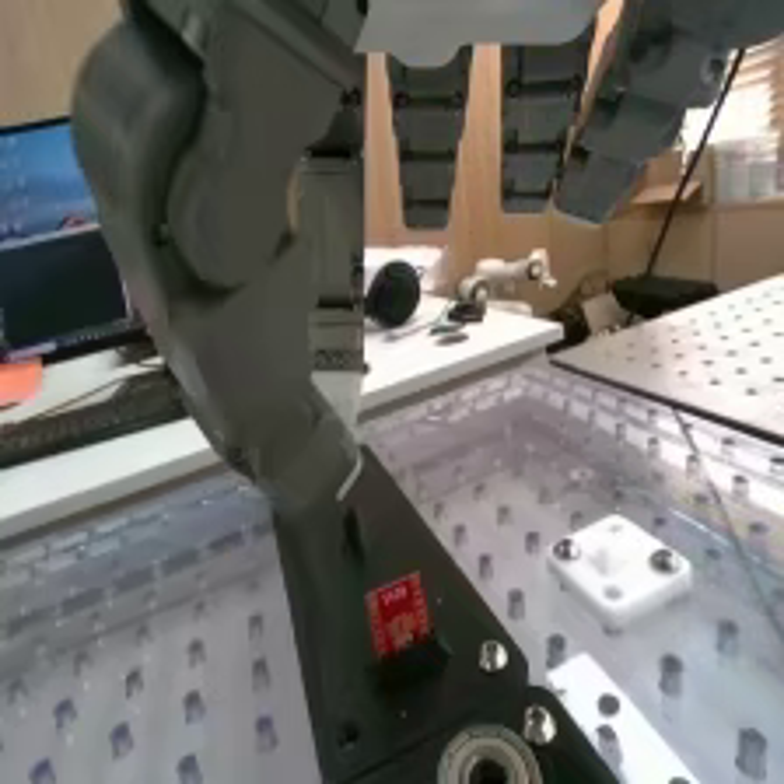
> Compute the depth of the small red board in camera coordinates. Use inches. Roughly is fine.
Approx. 6in
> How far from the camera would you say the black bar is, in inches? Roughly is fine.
Approx. 6in
